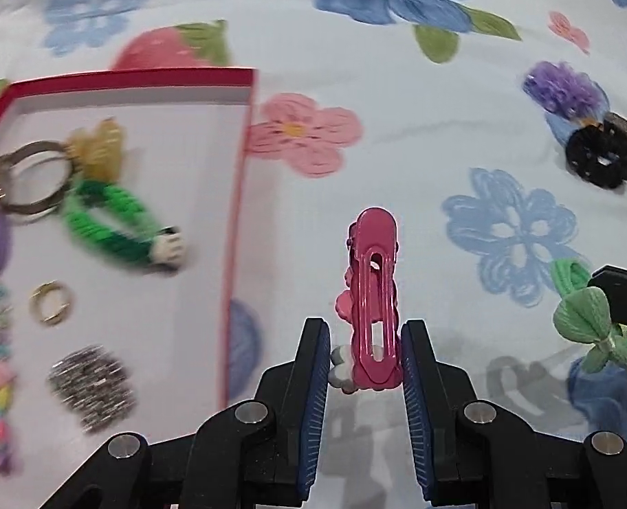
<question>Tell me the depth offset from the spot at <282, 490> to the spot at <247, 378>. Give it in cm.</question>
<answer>The spot at <247, 378> is farther by 11 cm.</answer>
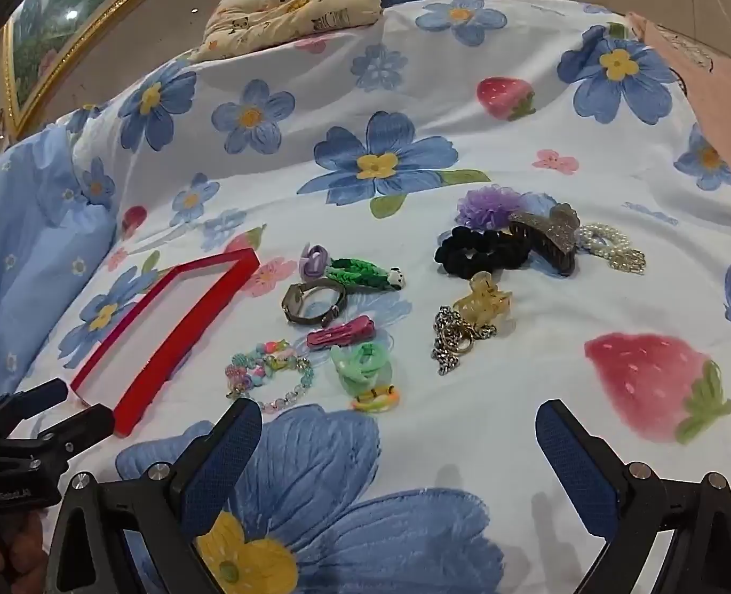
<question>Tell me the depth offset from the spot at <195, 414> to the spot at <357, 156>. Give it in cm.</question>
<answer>The spot at <357, 156> is farther by 35 cm.</answer>
